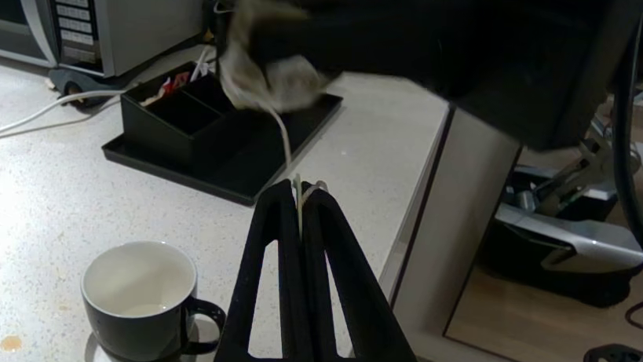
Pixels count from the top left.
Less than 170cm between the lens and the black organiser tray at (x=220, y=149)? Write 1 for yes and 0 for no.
1
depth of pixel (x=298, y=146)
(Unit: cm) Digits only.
76.9
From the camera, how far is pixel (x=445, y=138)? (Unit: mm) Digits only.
1096
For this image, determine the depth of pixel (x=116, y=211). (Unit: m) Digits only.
0.599
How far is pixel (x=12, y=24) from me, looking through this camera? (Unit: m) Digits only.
0.856
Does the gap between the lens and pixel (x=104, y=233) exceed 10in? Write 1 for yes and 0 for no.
1
